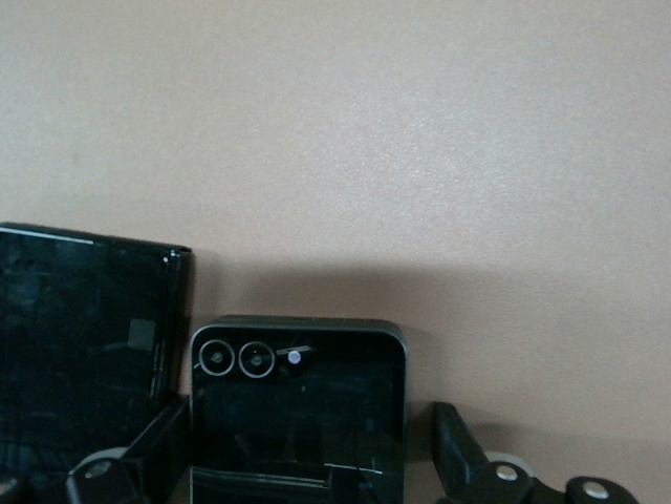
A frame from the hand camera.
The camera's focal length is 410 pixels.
- If you walked around to the far side and faced the camera, would the small black phone near 299,415 be on your left or right relative to the longer black phone near 85,348?
= left
- If an object at the centre and the longer black phone near 85,348 were listed from right to left, would the longer black phone near 85,348 be listed after or before the centre object?
= after
